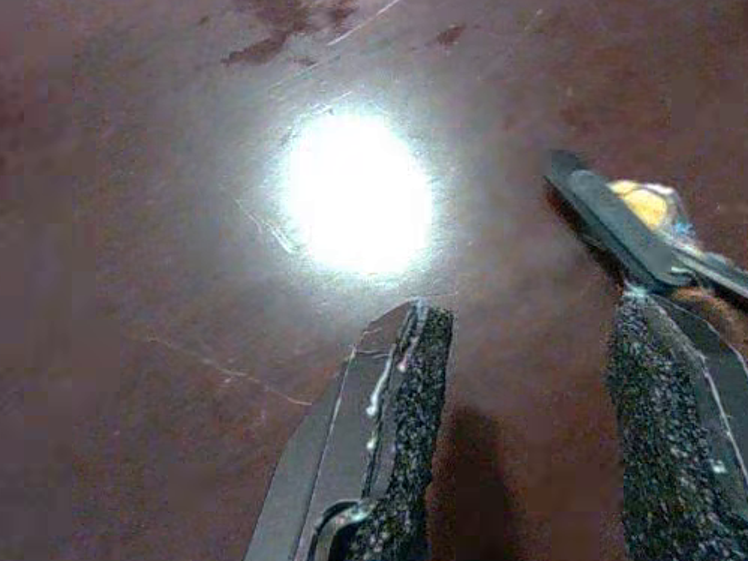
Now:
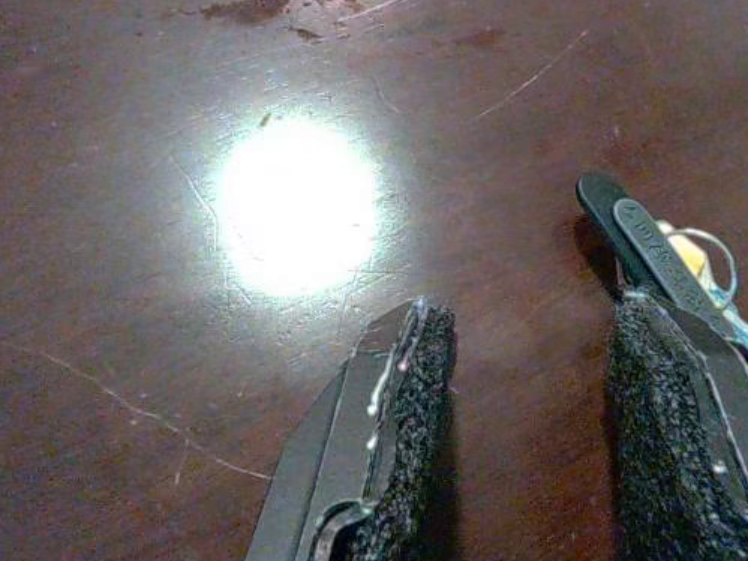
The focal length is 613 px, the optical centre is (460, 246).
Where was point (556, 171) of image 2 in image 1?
[523, 138]
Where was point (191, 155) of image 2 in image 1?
[234, 177]
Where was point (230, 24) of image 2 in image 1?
[245, 67]
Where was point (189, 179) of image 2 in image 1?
[235, 196]
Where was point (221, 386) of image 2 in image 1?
[284, 347]
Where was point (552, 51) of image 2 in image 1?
[509, 35]
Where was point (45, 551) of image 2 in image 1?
[186, 473]
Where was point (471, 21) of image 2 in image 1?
[438, 23]
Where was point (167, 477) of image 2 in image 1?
[256, 414]
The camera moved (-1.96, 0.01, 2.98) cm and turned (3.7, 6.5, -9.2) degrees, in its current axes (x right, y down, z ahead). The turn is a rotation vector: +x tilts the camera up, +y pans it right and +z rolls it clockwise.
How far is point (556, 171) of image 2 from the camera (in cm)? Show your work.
Match in image 1: (523, 138)
Lens distortion: small
Without the rotation = (523, 138) rotated by (-3.7, -6.5, 9.2) degrees = (466, 185)
Disparity in x = 466 - 556 = -90 px
Pixels from centre = 466 - 460 = 6 px
Depth = (focal length * move right - pixels from centre * move ahead) / disparity = (613 * (-1.96) - 6 * 2.98) / (-90) = (-1201.48 - 17.88) / (-90) = -1219.36 / (-90) = 13.5 cm
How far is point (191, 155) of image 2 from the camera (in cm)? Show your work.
Match in image 1: (234, 177)
Lens distortion: small
Without the rotation = (234, 177) rotated by (-3.7, -6.5, 9.2) degrees = (165, 172)
Disparity in x = 165 - 191 = -26 px
Pixels from centre = 165 - 460 = -295 px
Depth = (focal length * move right - pixels from centre * move ahead) / disparity = (613 * (-1.96) - (-295) * 2.98) / (-26) = (-1201.48 - (-879.1)) / (-26) = -322.38 / (-26) = 12.4 cm
